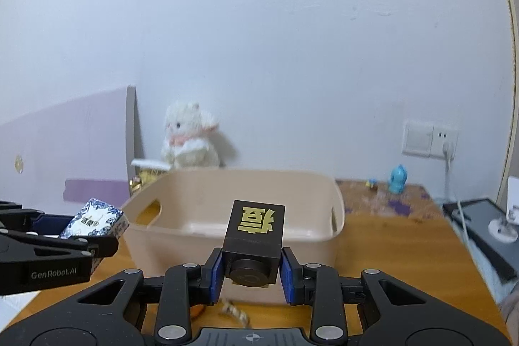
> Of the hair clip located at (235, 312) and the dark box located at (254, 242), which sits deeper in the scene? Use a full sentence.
As for the hair clip located at (235, 312) and the dark box located at (254, 242), the farther away is the hair clip.
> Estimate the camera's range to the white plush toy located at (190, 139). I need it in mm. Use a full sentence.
The estimated depth of the white plush toy located at (190, 139) from the camera is 649 millimetres.
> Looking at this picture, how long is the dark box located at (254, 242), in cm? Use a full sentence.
The overall length of the dark box located at (254, 242) works out to 4.6 centimetres.
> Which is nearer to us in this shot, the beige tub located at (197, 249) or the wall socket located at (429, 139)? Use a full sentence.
In the depth comparison of the beige tub located at (197, 249) and the wall socket located at (429, 139), the closer one is the beige tub.
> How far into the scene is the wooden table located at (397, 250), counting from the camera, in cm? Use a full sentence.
From where the picture was taken, the wooden table located at (397, 250) is about 41.5 centimetres away.
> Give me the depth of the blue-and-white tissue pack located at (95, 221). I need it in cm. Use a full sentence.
From where the picture was taken, the blue-and-white tissue pack located at (95, 221) is about 20.5 centimetres away.
